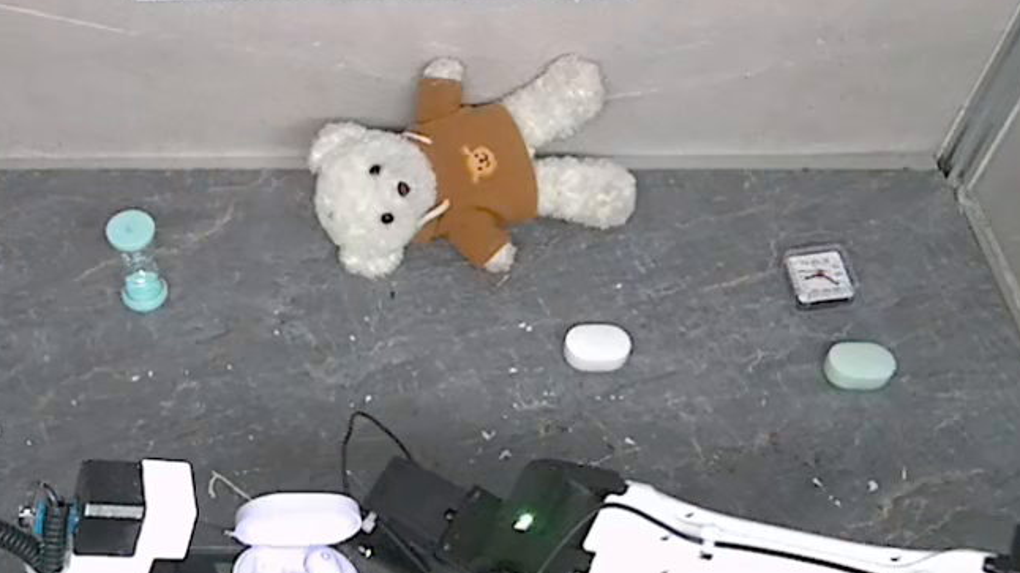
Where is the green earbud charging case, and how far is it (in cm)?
(853, 363), 105.6 cm
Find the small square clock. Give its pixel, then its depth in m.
(818, 275), 1.111 m
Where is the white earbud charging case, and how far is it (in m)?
(589, 346), 1.064 m
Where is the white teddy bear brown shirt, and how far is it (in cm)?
(466, 174), 112.6 cm
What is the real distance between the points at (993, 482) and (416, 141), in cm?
59.8
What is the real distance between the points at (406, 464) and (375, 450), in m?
0.351
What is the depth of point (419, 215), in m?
1.100
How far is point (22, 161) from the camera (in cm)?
125.7
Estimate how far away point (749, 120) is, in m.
1.232
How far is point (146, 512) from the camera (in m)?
0.465
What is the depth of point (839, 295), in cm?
110.8
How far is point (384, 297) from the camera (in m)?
1.125
